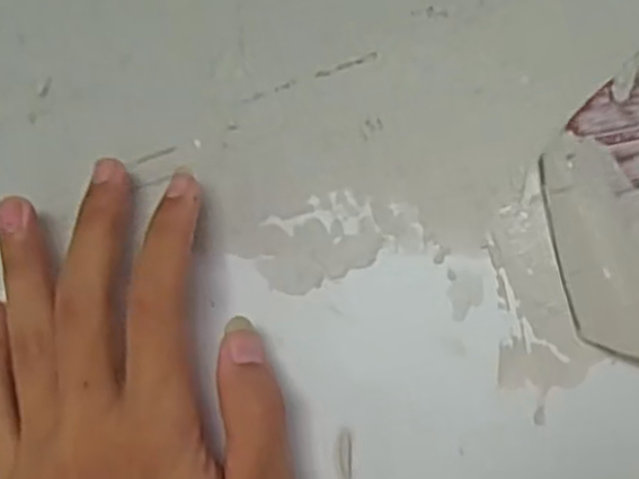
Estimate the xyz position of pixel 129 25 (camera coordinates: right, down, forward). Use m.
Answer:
(-0.065, -0.073, 0.308)

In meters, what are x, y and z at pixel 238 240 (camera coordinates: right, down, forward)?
(-0.027, 0.001, 0.300)

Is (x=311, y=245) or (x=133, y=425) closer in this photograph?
(x=133, y=425)

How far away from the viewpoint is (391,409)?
28.8 centimetres

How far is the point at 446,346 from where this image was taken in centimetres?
28.7

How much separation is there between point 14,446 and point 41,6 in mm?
148

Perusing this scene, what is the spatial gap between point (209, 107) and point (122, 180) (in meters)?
0.04

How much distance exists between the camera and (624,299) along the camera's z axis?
0.874ft

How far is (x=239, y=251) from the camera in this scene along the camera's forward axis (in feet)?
0.98

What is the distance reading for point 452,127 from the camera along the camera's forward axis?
0.957 feet

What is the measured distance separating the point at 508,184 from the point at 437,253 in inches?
1.32

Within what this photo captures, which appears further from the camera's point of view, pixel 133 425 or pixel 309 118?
pixel 309 118

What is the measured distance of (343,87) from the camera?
29.8 cm

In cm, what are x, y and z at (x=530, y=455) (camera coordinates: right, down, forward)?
(7.1, 7.3, 28.1)

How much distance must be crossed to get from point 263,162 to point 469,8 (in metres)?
0.09

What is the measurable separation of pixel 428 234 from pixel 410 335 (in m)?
0.04

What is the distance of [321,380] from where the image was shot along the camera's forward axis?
0.954 ft

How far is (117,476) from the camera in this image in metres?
0.26

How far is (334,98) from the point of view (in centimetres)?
29.8

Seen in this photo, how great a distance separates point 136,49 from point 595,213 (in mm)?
166

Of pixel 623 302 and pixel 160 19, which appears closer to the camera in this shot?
pixel 623 302
